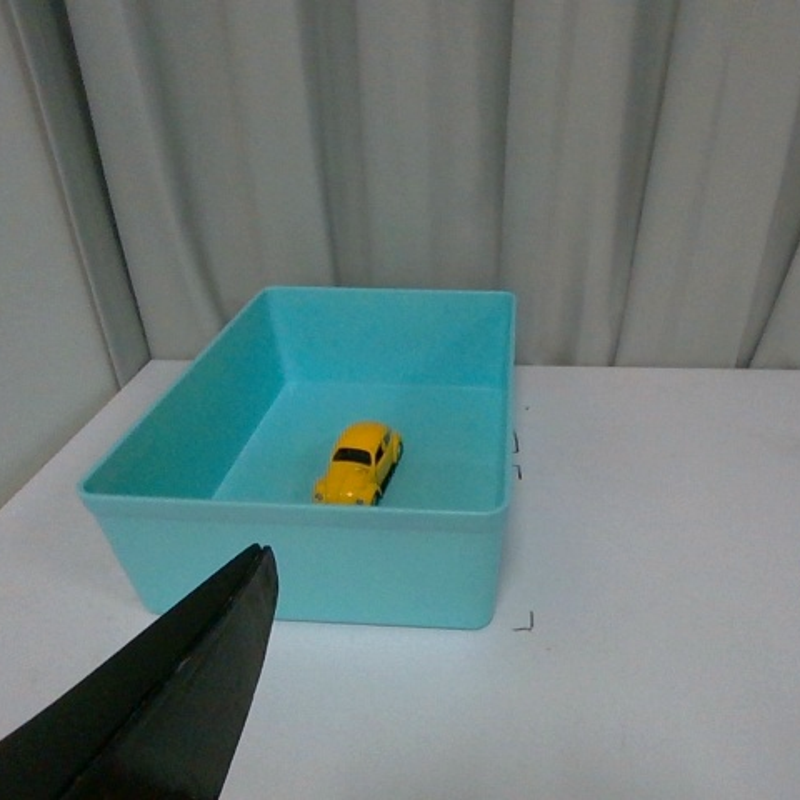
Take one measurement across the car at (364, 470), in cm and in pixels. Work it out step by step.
Actual size ≈ 4.5 cm
Opposite edges: (331, 454), (386, 481)
Apparent size = √((386 - 331)² + (481 - 454)²) = 61 px
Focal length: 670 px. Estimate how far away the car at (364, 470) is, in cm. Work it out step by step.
Distance = focal length × actual size / apparent size = 670 × 4.5 / 61 = 49.4 cm
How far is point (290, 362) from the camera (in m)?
0.637
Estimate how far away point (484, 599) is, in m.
0.385
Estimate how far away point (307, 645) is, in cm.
39.4
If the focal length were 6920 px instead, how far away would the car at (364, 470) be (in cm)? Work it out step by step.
Distance = focal length × actual size / apparent size = 6920 × 4.5 / 61 = 510.5 cm
